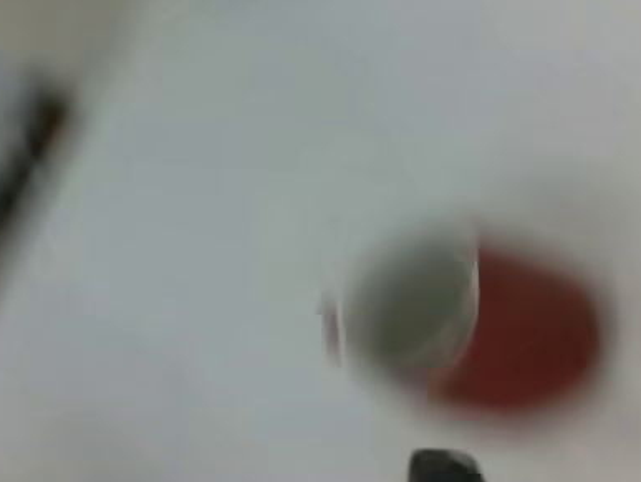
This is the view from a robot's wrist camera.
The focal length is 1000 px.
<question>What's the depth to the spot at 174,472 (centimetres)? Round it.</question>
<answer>about 62 centimetres</answer>
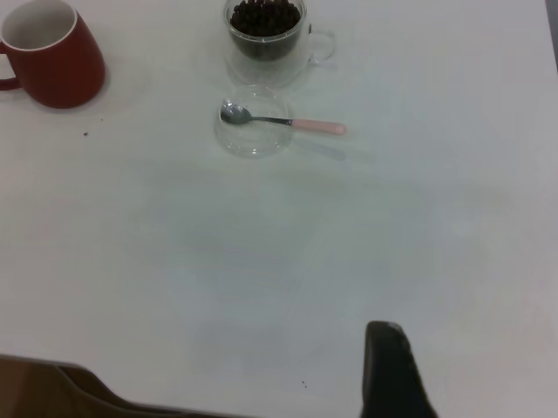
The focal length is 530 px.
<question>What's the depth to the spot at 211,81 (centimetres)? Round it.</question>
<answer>about 60 centimetres</answer>
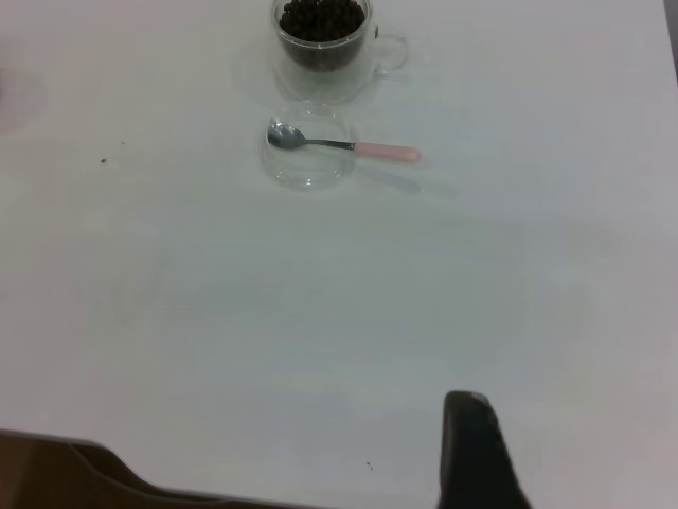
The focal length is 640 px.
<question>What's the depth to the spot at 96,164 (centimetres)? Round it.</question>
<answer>about 57 centimetres</answer>
